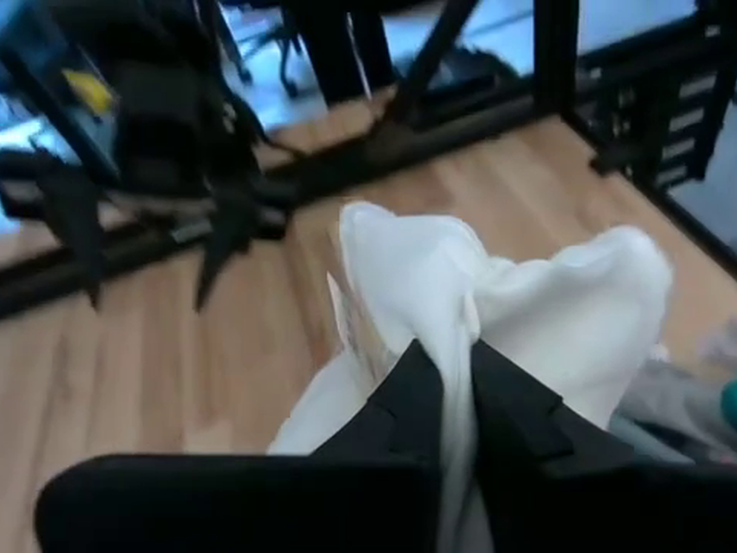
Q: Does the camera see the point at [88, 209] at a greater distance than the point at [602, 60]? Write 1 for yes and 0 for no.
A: 0
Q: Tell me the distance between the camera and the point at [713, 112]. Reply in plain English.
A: 0.583m.
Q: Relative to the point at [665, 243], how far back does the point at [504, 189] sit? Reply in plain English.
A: Just about 0.091m.
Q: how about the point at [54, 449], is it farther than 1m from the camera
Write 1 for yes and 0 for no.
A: 0
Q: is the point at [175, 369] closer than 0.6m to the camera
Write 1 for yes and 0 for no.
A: 1
